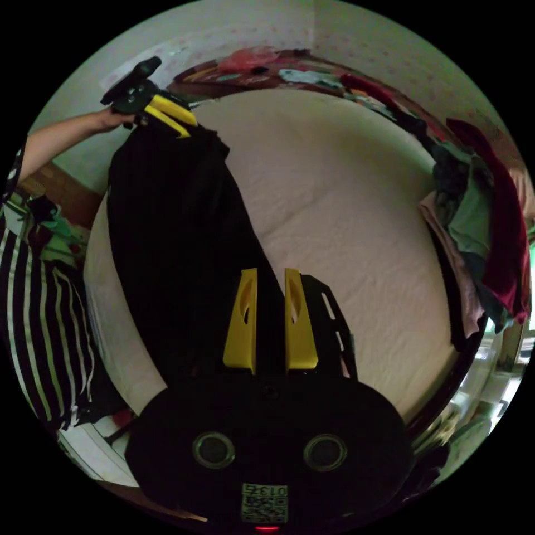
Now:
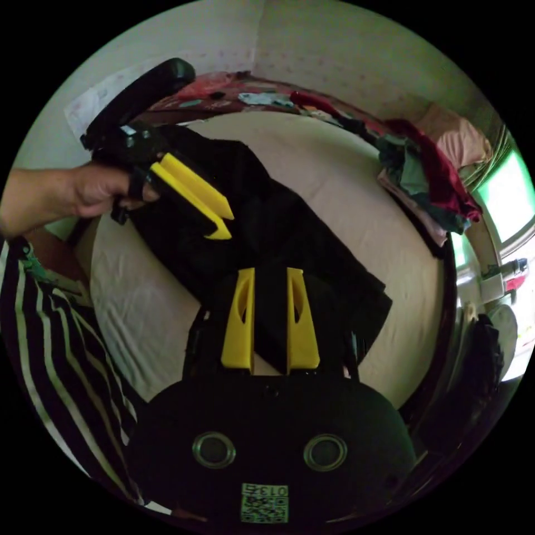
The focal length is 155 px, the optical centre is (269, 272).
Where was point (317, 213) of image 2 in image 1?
[281, 252]
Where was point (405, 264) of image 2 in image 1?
[399, 354]
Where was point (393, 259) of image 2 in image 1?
[381, 346]
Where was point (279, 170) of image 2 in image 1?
[258, 174]
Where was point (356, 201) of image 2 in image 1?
[364, 238]
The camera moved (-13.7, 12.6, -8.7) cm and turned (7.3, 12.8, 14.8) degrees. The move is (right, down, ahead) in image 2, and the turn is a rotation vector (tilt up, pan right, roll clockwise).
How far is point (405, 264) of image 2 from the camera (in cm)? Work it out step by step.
Same point in image 1: (399, 354)
Lens distortion: too large to triangulate
Depth ≈ 30.0 cm
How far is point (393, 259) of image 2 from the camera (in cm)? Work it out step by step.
Same point in image 1: (381, 346)
Lens distortion: too large to triangulate
Depth ≈ 29.8 cm
